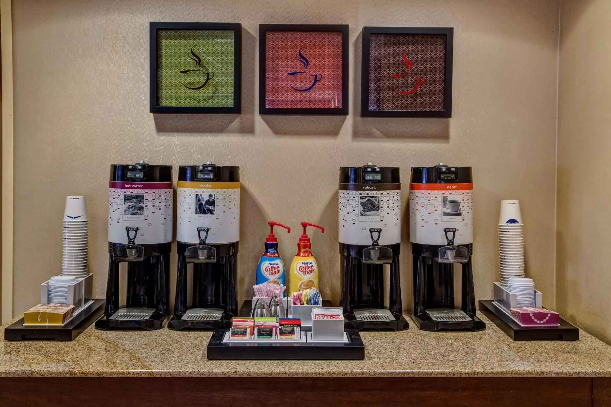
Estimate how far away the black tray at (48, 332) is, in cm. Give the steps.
Edges: (4, 337), (103, 313)
True size ≈ 30.7 cm
Apparent size = sqrt((103 - 4)^2 + (337 - 313)^2) = 102 px
Focal length ≈ 460 px
Distance = focal length * true size / apparent size = 460 * 30.7 / 102 = 138.5 cm
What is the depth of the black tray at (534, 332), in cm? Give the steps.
Edges: (478, 309), (579, 334)
True size ≈ 31.5 cm
Apparent size = sqrt((579 - 478)^2 + (334 - 309)^2) = 104 px
Distance = focal length * true size / apparent size = 460 * 31.5 / 104 = 139.3 cm
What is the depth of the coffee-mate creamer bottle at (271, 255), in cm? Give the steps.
Edges: (275, 221), (270, 282)
True size ≈ 21.6 cm
Apparent size = sqrt((275 - 270)^2 + (282 - 221)^2) = 61 px
Distance = focal length * true size / apparent size = 460 * 21.6 / 61 = 162.9 cm
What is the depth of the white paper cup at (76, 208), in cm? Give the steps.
Edges: (75, 195), (75, 220)
True size ≈ 8.8 cm
Apparent size = 220 - 195 = 25 px
Distance = focal length * true size / apparent size = 460 * 8.8 / 25 = 161.9 cm
